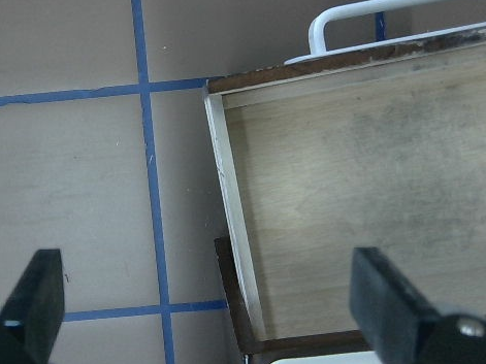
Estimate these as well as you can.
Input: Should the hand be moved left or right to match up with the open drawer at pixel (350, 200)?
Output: Right, I think.
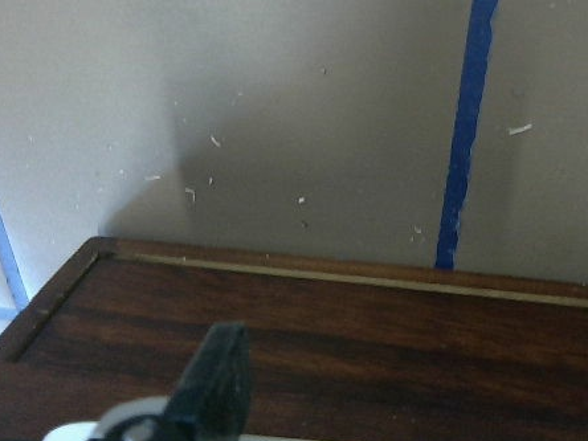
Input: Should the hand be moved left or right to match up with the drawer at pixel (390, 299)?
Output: Left, I think.
